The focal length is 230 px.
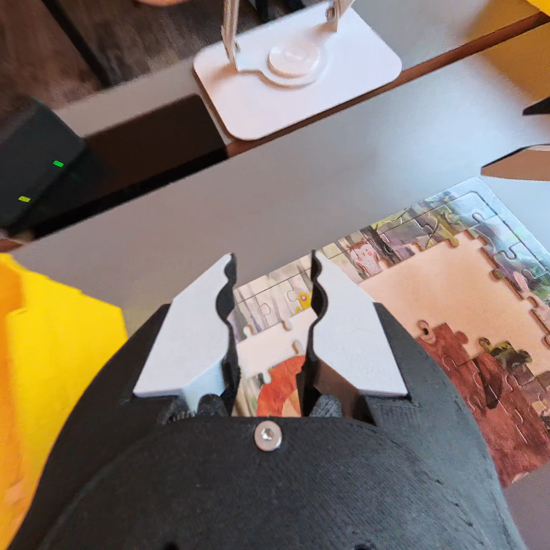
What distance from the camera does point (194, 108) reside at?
0.924 feet

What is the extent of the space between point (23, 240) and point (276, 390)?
0.310 metres

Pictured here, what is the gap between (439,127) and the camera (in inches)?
9.92

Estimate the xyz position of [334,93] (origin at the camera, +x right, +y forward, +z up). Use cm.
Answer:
(6.9, 27.1, 21.4)

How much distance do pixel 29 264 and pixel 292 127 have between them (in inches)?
12.44

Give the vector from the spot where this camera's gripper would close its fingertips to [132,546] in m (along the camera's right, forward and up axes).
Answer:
(-0.022, -0.116, -0.058)

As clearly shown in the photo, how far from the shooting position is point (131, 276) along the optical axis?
22.4cm

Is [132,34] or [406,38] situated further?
[132,34]

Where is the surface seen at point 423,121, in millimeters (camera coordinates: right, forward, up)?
(165, 255, 170)

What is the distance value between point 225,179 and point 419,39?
0.307 m

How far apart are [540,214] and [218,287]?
30.4 cm

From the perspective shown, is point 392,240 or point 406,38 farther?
point 406,38

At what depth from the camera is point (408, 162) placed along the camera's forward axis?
24.2cm

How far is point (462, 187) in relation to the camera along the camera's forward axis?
0.230 meters

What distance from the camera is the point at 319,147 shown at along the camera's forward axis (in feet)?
0.836

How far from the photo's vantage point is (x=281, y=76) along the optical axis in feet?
0.912

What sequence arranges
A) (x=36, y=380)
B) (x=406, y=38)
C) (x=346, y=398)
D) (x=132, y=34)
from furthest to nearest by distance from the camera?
(x=132, y=34) → (x=406, y=38) → (x=36, y=380) → (x=346, y=398)

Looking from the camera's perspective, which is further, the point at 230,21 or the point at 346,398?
the point at 230,21

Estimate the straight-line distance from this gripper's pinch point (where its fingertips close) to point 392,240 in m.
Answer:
0.131

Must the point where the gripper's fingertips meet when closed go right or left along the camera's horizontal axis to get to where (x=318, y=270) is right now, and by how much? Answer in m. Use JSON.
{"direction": "right", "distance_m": 0.023}

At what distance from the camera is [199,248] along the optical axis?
22.8cm

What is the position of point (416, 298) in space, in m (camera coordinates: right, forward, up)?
(0.124, 0.202, -0.020)

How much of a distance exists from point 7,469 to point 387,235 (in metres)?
0.372

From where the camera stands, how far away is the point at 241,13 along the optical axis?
56.70 inches

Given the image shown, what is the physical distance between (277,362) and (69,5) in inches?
108.17

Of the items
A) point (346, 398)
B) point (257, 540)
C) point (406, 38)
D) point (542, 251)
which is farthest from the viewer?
point (406, 38)

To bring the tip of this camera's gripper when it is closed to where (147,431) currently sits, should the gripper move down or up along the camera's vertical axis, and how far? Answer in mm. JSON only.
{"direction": "down", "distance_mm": 51}
